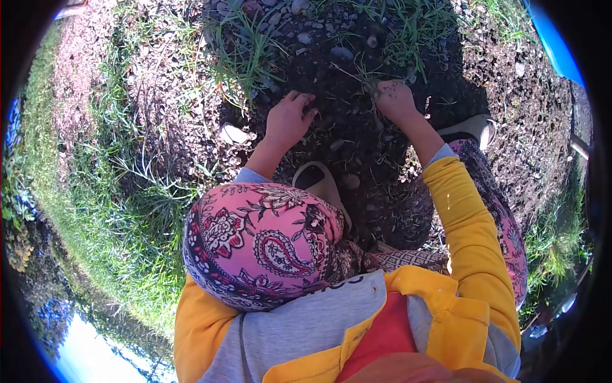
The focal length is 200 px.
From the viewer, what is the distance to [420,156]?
0.971ft

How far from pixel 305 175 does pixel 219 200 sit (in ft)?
1.092

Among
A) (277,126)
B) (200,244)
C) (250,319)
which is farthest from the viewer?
(277,126)

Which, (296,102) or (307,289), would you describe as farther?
(296,102)

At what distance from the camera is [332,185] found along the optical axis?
49.8 cm

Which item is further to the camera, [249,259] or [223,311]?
[223,311]

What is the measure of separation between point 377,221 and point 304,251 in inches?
18.62

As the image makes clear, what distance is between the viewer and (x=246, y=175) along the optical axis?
0.335 meters

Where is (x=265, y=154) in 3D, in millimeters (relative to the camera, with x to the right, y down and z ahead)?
(-67, -67, 339)

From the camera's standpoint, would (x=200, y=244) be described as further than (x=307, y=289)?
No

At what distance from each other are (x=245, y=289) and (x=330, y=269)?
0.093 m

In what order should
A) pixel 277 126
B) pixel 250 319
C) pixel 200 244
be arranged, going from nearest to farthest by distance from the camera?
pixel 200 244 → pixel 250 319 → pixel 277 126

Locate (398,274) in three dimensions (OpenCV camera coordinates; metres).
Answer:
(0.104, 0.089, 0.181)

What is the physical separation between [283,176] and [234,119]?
0.202 meters

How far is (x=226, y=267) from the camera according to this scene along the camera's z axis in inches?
5.25

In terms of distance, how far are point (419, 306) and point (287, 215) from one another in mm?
158

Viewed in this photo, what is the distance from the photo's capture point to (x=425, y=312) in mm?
134

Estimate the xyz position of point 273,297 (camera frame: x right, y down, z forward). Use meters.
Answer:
(-0.028, 0.099, 0.165)

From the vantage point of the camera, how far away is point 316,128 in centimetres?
44.5

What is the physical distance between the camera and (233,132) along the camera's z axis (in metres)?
0.449

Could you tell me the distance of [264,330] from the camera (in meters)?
0.147

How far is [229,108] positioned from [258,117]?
8.5 centimetres

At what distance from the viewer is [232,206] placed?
0.159m
